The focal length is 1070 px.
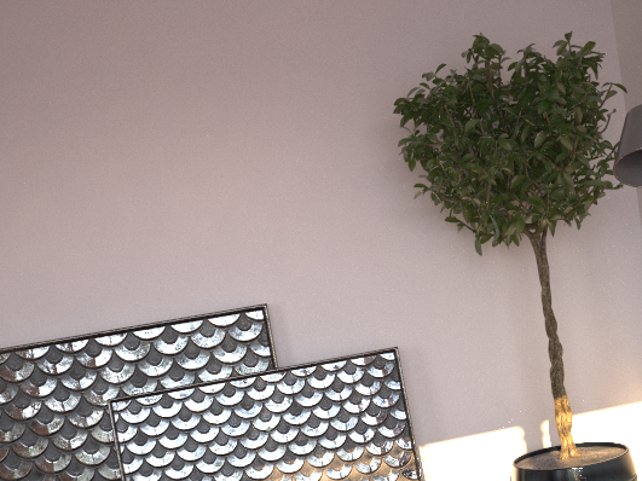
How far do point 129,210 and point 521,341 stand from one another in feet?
5.00

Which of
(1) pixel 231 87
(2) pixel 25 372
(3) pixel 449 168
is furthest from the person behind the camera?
(1) pixel 231 87

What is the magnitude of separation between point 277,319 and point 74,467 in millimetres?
879

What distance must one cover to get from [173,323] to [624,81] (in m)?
1.93

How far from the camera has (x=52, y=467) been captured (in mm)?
3651

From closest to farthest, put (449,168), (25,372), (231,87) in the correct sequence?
(449,168) < (25,372) < (231,87)

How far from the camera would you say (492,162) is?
3337 millimetres

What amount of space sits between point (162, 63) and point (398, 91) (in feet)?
2.78

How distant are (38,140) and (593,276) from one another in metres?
2.09

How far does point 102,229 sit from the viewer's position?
3.82 meters

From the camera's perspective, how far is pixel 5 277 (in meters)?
3.76

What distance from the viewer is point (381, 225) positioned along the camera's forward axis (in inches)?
157

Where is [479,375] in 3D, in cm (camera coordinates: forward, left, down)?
(401, -60, 51)

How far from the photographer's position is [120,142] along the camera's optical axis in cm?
385

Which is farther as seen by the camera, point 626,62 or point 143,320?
point 626,62

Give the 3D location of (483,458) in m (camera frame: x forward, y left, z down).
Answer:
(3.99, -0.62, 0.83)

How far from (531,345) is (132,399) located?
4.94 ft

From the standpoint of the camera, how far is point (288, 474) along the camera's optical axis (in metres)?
3.67

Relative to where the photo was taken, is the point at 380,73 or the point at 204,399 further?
the point at 380,73

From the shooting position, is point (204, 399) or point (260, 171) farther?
point (260, 171)

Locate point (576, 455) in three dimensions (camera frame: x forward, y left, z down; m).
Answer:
(3.65, -0.89, 0.75)

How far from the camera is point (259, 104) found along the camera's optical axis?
393 centimetres

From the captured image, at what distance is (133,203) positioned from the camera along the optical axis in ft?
12.6
